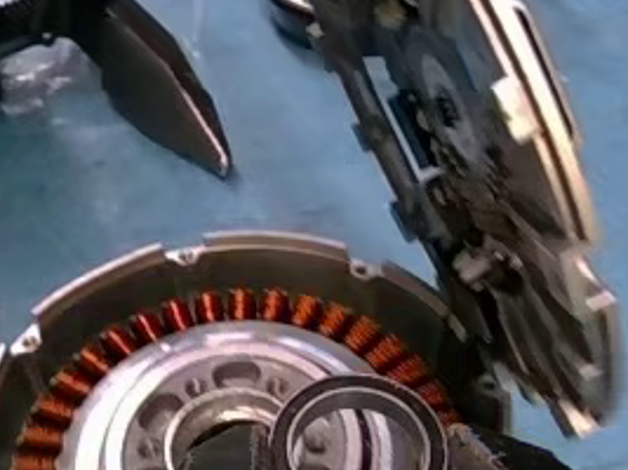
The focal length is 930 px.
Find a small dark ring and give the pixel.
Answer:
(363, 457)

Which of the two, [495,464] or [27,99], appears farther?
[27,99]

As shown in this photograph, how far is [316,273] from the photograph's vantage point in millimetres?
173

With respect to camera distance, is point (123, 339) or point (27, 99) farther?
point (27, 99)

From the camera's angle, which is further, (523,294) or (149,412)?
(149,412)

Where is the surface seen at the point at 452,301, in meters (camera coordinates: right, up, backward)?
(0.022, -0.011, -0.151)

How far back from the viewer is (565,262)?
10.3 cm

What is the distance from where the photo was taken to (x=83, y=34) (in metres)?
0.262

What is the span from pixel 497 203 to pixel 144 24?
0.159 m

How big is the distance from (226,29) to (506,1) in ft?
0.624

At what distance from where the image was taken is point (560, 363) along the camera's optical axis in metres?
0.119

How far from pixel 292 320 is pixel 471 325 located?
3.5 cm

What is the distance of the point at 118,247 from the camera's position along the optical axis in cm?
22.3

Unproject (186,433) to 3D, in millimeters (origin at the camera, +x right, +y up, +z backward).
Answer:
(-21, -33, -149)

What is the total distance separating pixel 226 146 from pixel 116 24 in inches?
1.87

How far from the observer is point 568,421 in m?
0.130

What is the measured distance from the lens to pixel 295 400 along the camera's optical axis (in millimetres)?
106

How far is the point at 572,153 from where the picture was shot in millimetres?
97
